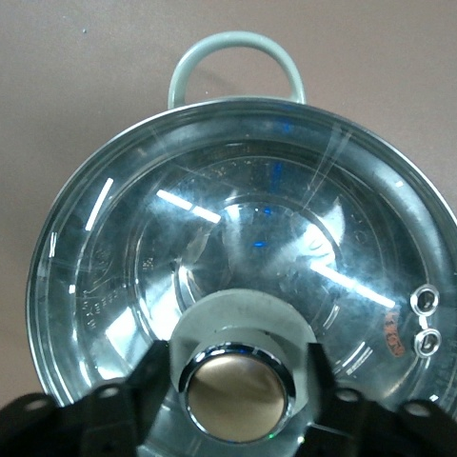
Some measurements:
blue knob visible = No
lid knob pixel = (239, 385)
